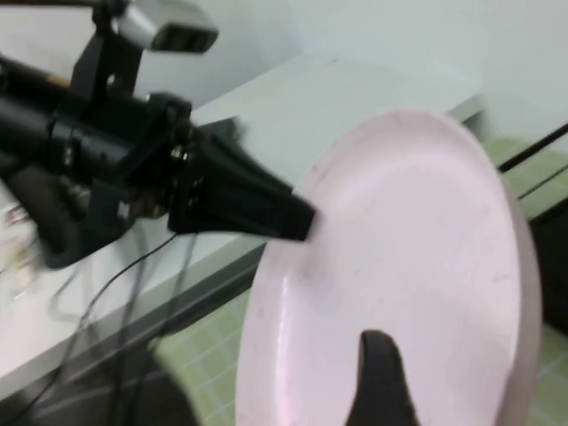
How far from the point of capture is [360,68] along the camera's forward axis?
1.127 metres

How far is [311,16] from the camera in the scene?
123.9 cm

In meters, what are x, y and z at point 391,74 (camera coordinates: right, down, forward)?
(0.214, -0.292, 1.051)

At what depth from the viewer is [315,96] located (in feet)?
3.619

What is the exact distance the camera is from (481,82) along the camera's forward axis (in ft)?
2.904

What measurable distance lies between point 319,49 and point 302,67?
3.47 inches

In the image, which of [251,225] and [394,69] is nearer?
[251,225]

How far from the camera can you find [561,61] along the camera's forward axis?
2.382ft

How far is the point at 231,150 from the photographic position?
29.3 centimetres

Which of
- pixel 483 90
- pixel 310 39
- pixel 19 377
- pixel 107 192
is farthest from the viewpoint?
pixel 310 39

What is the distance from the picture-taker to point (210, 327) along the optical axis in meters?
0.690

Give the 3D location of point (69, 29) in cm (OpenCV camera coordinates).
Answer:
(-48.8, -44.9, 124.9)

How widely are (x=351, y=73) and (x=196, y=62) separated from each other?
52.9cm

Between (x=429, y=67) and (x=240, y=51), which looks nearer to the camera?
(x=429, y=67)

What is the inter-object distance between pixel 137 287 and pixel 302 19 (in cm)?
81.3

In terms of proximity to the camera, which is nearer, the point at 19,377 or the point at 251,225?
the point at 251,225

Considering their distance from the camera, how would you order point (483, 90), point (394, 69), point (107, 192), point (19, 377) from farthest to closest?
point (394, 69) → point (483, 90) → point (19, 377) → point (107, 192)

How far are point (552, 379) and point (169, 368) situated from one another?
42.4 centimetres

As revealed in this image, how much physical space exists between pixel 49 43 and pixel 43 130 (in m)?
1.120

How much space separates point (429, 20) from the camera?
90.6cm

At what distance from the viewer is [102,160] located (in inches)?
10.41

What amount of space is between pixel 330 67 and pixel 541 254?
0.736 meters

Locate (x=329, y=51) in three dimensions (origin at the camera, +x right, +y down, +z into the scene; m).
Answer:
(0.112, -0.405, 1.265)
